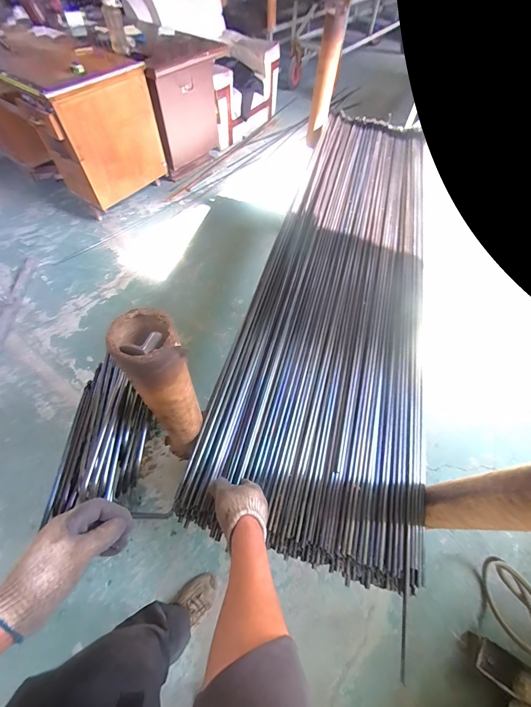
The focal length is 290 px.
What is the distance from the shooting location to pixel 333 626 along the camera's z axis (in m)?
1.003

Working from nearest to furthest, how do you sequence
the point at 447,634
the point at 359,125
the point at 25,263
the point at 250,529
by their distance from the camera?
the point at 250,529, the point at 447,634, the point at 359,125, the point at 25,263

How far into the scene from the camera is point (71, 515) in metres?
0.376

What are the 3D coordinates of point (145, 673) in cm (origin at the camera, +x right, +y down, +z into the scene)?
(-22.3, 59.6, 53.4)

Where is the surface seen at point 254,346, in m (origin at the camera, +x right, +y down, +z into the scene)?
(-0.031, -0.021, 0.787)

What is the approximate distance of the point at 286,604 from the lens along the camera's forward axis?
42.01 inches

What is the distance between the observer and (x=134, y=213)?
2.137 meters

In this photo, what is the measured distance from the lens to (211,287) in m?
1.767

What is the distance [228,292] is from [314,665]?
1667mm

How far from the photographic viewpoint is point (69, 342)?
1.576m

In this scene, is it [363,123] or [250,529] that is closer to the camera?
[250,529]

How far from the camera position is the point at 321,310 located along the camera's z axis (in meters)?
0.876

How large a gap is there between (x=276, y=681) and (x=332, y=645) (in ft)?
3.419

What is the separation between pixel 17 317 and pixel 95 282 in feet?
1.498

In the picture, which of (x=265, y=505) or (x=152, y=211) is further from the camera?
(x=152, y=211)

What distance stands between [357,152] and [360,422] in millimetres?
1382

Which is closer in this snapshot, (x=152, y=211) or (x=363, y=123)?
(x=363, y=123)

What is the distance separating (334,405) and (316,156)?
1188 millimetres

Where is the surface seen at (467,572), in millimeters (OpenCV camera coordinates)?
(805, 876, 1145)

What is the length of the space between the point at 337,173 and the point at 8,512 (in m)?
2.018

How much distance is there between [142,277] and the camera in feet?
5.859

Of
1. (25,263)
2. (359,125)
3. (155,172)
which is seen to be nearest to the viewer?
(359,125)

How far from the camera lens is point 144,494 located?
1194mm
